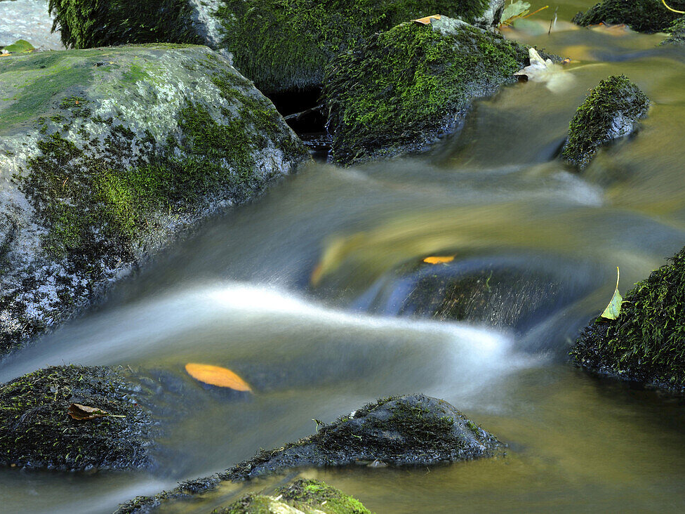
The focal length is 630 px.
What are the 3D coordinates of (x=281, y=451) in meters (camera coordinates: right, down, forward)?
(-0.22, 0.71, 2.29)

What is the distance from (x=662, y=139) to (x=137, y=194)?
160 inches

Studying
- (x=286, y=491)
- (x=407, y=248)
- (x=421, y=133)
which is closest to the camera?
(x=286, y=491)

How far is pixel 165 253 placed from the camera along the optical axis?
14.2ft

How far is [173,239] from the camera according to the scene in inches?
173

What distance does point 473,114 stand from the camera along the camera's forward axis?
579cm

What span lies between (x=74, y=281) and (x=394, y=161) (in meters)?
2.86

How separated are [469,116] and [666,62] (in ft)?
9.30

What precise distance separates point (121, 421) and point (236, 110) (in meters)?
2.90

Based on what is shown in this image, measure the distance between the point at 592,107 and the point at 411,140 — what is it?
1533 millimetres

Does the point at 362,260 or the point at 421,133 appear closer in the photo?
the point at 362,260

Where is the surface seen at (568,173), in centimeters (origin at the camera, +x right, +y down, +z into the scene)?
(179, -66, 496)

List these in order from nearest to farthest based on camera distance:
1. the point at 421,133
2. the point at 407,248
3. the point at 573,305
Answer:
the point at 573,305 < the point at 407,248 < the point at 421,133

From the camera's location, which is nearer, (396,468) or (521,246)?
(396,468)

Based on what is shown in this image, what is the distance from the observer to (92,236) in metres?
3.97

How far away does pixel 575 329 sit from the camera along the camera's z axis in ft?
10.5

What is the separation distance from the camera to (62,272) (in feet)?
12.6

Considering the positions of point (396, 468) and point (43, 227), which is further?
point (43, 227)

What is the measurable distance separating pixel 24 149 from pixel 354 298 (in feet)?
7.24

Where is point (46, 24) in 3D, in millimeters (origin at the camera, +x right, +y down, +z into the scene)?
(-4172, -3282, 8849)

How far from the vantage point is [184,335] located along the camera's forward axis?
3681 millimetres

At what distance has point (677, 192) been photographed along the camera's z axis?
14.4 feet

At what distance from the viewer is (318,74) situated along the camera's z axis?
6.30 metres
